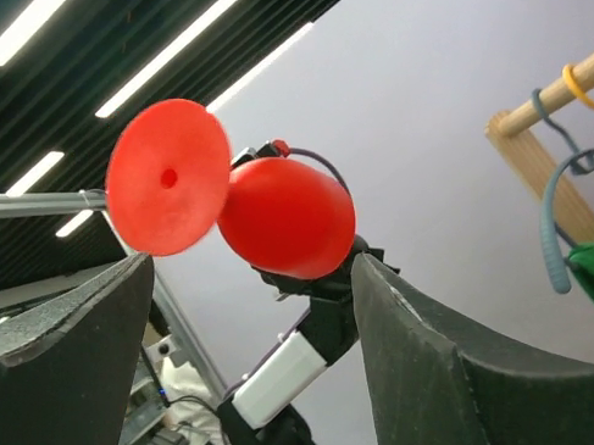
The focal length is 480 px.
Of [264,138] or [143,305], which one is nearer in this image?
[143,305]

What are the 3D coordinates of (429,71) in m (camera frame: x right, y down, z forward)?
(0.234, -0.267, 0.836)

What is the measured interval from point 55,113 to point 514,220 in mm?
2416

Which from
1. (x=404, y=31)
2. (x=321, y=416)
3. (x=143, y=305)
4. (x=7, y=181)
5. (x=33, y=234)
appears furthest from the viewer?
(x=33, y=234)

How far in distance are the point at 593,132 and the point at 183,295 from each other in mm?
807

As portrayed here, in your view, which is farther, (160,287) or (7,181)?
(7,181)

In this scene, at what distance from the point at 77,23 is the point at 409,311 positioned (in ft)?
7.648

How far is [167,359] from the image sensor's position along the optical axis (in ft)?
3.325

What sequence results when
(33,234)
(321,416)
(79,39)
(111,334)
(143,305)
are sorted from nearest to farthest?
(111,334)
(143,305)
(321,416)
(79,39)
(33,234)

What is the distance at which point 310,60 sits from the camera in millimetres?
883

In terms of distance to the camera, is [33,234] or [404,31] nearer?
[404,31]

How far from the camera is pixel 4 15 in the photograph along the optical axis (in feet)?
5.769

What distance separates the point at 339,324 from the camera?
503mm

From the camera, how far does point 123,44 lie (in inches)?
91.22

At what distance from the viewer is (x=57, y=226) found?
351.0cm

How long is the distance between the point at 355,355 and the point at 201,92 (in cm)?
268.4

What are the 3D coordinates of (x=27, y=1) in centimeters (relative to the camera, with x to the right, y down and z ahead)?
(-104.1, -85.3, 173.1)

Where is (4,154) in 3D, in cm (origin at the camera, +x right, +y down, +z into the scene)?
(-158.1, -36.8, 245.2)

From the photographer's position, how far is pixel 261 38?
3.070 m

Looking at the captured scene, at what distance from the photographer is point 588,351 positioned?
2.674 ft

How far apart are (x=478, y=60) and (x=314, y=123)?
12.00 inches

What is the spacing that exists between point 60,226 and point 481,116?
345.4 cm

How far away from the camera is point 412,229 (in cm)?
87.0
